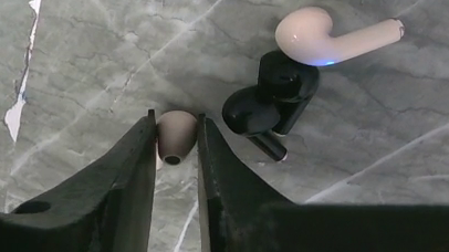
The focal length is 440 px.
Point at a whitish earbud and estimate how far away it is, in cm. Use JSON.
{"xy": [302, 37], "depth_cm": 11.5}
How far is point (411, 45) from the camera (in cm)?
12.2
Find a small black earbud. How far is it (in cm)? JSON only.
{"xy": [258, 111], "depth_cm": 13.6}
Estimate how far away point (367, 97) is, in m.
0.13
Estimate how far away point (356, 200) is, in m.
0.16
